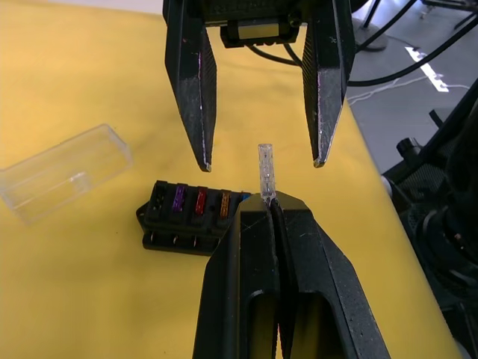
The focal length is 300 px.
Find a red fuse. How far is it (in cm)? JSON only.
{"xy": [202, 196], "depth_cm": 20.7}
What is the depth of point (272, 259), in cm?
6.4
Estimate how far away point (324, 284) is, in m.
0.061
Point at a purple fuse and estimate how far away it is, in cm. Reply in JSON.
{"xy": [178, 201], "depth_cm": 20.3}
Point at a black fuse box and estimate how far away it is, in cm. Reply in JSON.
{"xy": [184, 218], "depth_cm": 20.1}
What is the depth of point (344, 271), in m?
0.064
